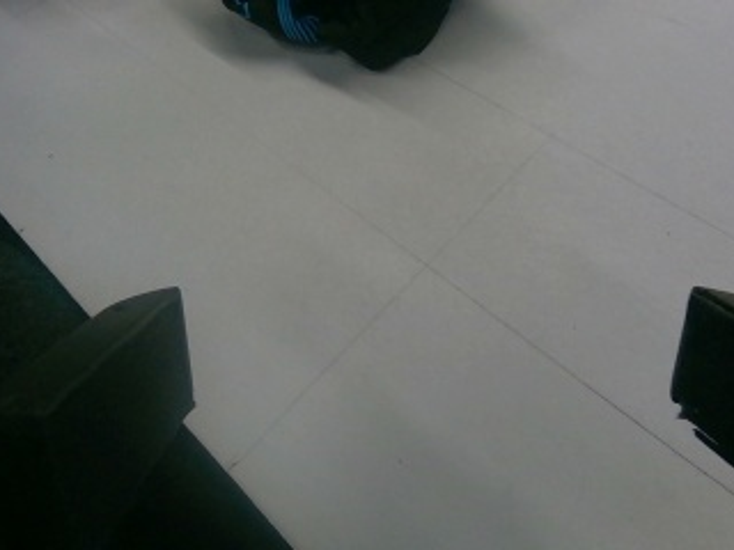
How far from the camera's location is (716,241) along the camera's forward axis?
0.201 m

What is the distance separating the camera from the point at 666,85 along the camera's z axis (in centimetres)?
24.2

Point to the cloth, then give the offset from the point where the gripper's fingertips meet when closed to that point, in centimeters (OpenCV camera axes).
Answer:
[358, 26], offset (-1.7, -12.8, 13.0)

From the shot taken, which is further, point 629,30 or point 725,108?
point 629,30

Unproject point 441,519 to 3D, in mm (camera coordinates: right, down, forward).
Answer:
(25, 82, 165)

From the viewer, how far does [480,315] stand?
0.645 ft

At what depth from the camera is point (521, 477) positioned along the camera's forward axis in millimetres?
168

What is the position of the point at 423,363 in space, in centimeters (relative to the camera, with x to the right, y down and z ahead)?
(2.2, 3.4, 19.0)

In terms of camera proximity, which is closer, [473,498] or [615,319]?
[473,498]

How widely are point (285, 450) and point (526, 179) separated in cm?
15.4

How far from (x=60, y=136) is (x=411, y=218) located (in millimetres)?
189

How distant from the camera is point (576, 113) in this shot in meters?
0.239

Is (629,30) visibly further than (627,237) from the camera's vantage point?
Yes

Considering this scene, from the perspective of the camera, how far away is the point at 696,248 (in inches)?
7.89

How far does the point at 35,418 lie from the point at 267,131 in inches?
8.48

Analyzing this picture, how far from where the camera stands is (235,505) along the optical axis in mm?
173

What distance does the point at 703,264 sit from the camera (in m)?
0.197

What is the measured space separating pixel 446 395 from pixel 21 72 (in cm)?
29.6
